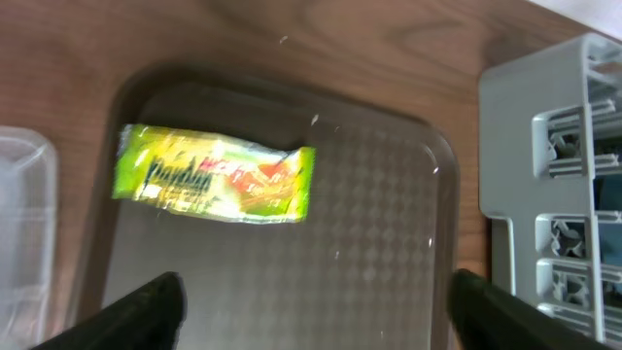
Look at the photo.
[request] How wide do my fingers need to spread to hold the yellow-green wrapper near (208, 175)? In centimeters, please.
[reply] That'd be about 6.0 cm.
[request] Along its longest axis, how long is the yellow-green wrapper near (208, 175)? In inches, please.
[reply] I make the yellow-green wrapper near (208, 175) about 5.4 in.
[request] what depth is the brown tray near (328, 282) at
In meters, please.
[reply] I'd estimate 0.264 m.
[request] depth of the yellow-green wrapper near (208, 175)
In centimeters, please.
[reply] It's 22.0 cm away.
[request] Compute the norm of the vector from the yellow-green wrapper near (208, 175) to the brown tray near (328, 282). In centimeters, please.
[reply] Roughly 13.2 cm.
